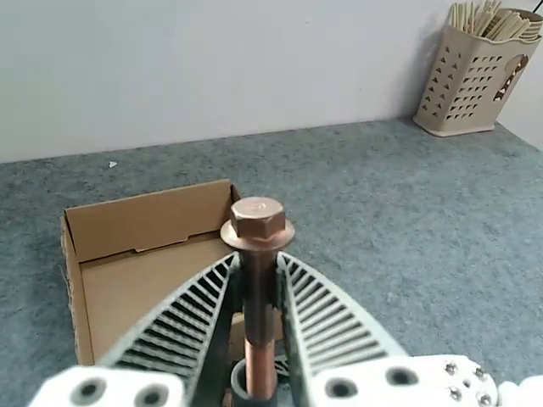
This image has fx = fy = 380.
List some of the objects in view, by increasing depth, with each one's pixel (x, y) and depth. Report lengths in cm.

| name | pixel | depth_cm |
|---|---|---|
| open cardboard box | [124, 256] | 35.5 |
| beige plastic basket | [471, 79] | 56.7 |

